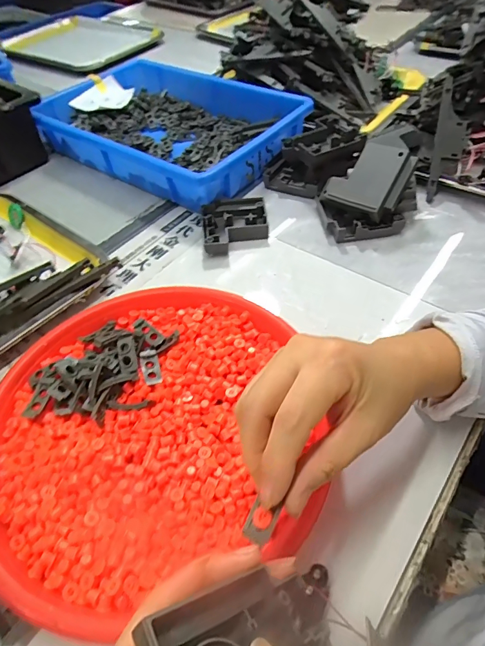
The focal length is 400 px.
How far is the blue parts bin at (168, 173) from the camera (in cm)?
59.1
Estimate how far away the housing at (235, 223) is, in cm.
46.5
